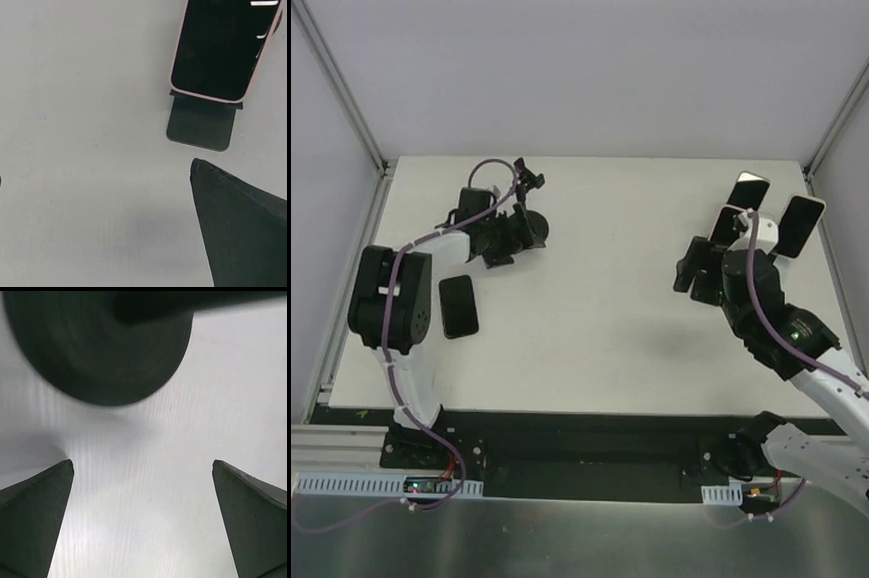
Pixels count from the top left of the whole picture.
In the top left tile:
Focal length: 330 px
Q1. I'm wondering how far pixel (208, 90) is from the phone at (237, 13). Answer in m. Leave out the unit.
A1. 0.074

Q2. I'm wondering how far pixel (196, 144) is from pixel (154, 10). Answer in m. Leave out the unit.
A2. 0.186

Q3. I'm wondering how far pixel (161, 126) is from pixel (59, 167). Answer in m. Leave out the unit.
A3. 0.131

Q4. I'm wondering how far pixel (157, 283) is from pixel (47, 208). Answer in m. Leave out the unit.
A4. 0.146

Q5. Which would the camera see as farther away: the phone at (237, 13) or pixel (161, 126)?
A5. pixel (161, 126)

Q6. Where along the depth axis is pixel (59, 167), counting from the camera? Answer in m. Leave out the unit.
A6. 0.394

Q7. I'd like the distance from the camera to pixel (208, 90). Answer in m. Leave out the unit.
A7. 0.321

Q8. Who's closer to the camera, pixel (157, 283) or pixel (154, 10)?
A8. pixel (157, 283)

